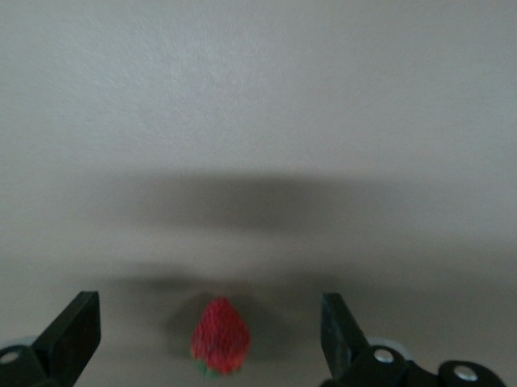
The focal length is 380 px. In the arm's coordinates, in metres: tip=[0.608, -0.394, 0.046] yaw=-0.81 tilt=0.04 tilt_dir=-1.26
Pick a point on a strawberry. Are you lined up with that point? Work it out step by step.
Strawberry: at (219, 341)
Where the gripper would land: (213, 255)
Error right in the image ~ 0.002 m
Error up in the image ~ -0.040 m
Image right, in the arm's axes = (cos(yaw), sin(yaw)) = (cos(-0.81), sin(-0.81)) = (0.689, -0.724)
Image up, in the arm's axes = (-sin(yaw), cos(yaw)) = (0.724, 0.689)
Move = error right * image right + error up * image up = 0.002 * (0.689, -0.724) + (-0.040) * (0.724, 0.689) = (-0.028, -0.029) m
Target = tip + move = (0.608, -0.394) + (-0.028, -0.029) = (0.580, -0.423) m
Distance to move = sqrt((-0.028)**2 + (-0.029)**2) = 0.040 m
Lined up (within 0.02 m)? 0.040 >= 0.02, so no
